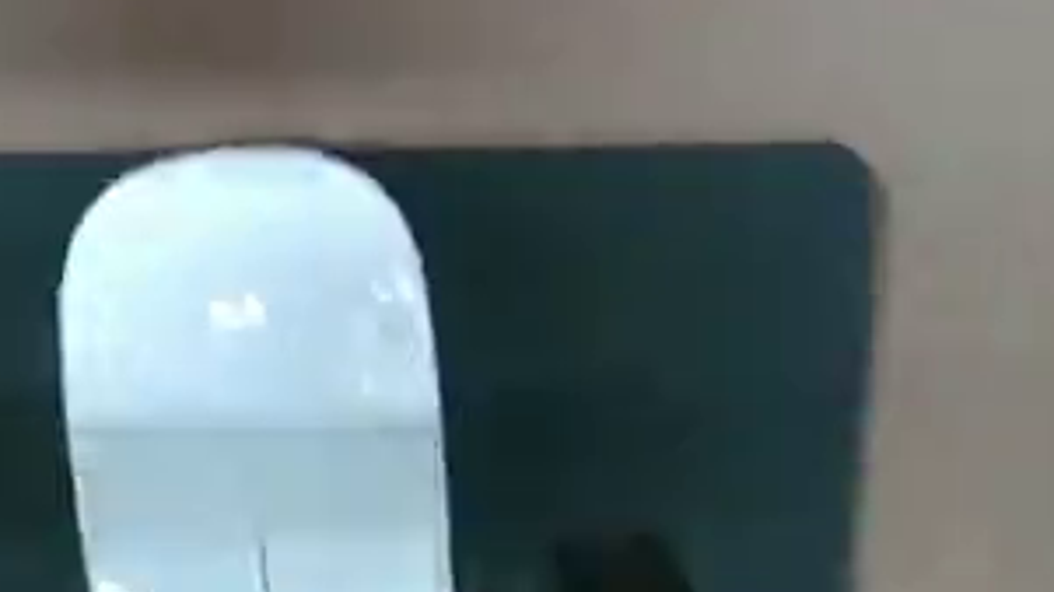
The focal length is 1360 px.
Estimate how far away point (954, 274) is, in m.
0.224
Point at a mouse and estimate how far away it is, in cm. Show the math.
Location: (257, 474)
Edge pixels: (72, 485), (442, 452)
Size in the image = sqrt((442 - 72)**2 + (485 - 452)**2) = 371 px
Real size ~ 5.7 cm
Depth = focal length * real size / size in the image = 1360 * 5.7 / 371 = 20.9 cm
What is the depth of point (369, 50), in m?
0.218
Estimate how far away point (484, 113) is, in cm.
22.0
